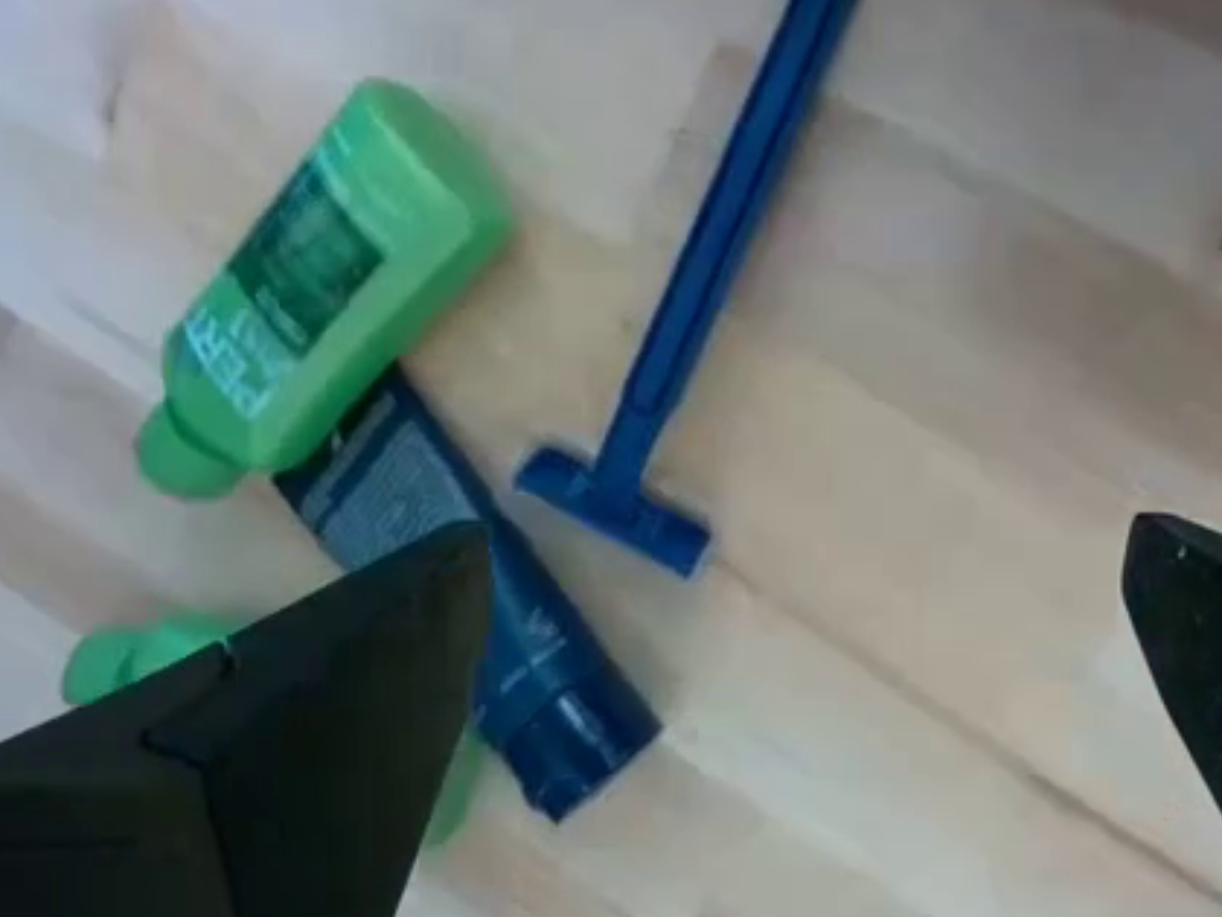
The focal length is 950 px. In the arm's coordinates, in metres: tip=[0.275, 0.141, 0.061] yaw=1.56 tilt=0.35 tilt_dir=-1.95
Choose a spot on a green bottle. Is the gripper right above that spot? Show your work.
Green bottle: pixel (385, 222)
Spot straight below the gripper: (920, 425)
Gap right in the image ~ -0.091 m
Gap up in the image ~ 0.036 m
Image right, in the arm's axes = (cos(yaw), sin(yaw)) = (cos(1.56), sin(1.56)) = (0.011, 1.000)
Image up, in the arm's axes = (-sin(yaw), cos(yaw)) = (-1.000, 0.011)
Move = gap right * image right + gap up * image up = -0.091 * (0.011, 1.000) + 0.036 * (-1.000, 0.011) = (-0.037, -0.091) m
Target = tip + move = (0.275, 0.141) + (-0.037, -0.091) = (0.238, 0.050) m
Length of the move = sqrt((-0.037)**2 + (-0.091)**2) = 0.098 m
Lined up (within 0.02 m)? 0.098 >= 0.02, so no
